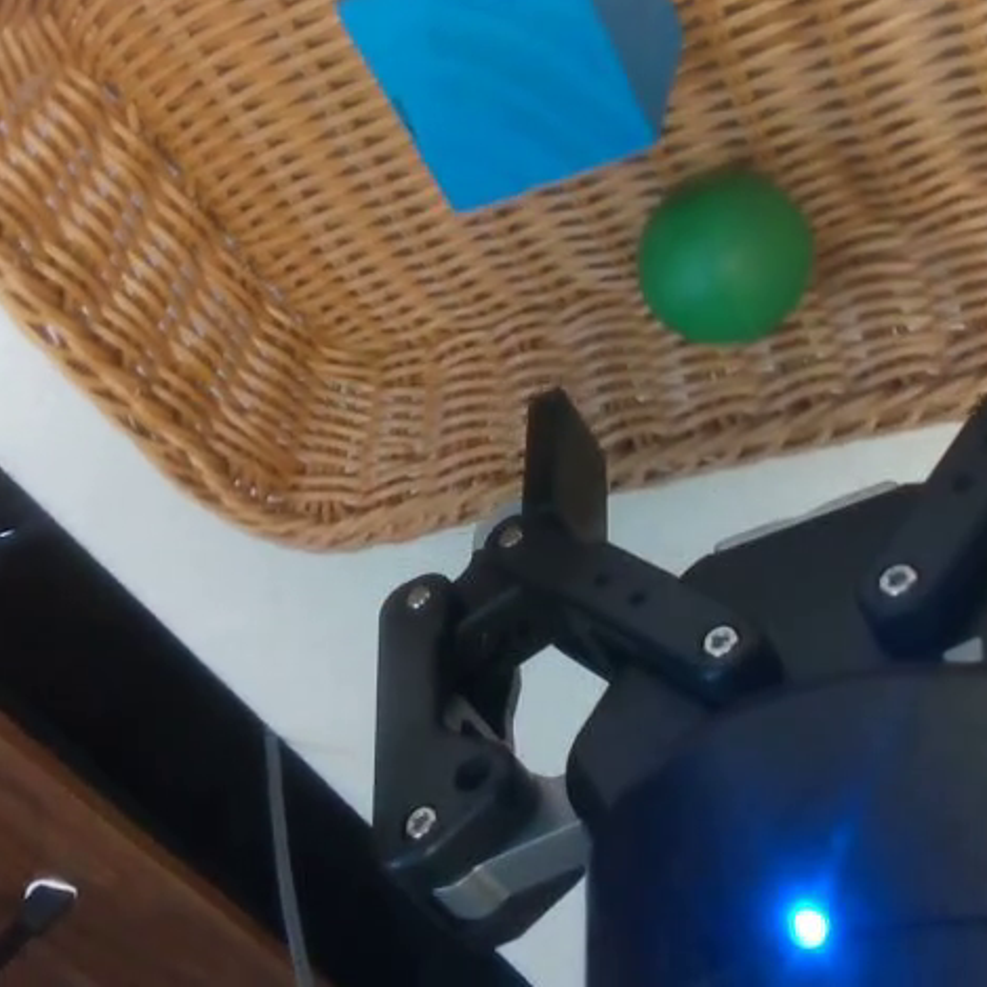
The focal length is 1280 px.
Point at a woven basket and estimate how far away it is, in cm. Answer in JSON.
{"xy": [198, 203], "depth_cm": 35.5}
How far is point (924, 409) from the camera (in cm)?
31.2
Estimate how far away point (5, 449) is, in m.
0.466
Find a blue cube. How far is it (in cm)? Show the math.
Location: (527, 83)
Opposite edges: (388, 93), (668, 93)
Apparent size = 668 - 388 = 280 px
Actual size ~ 5.7 cm
Depth = focal length * actual size / apparent size = 1280 * 5.7 / 280 = 26.1 cm
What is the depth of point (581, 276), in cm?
35.9
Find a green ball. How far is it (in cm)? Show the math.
Location: (727, 245)
Opposite edges: (662, 321), (787, 196)
Apparent size = sqrt((787 - 662)**2 + (321 - 196)**2) = 177 px
Actual size ~ 4.3 cm
Depth = focal length * actual size / apparent size = 1280 * 4.3 / 177 = 31.1 cm
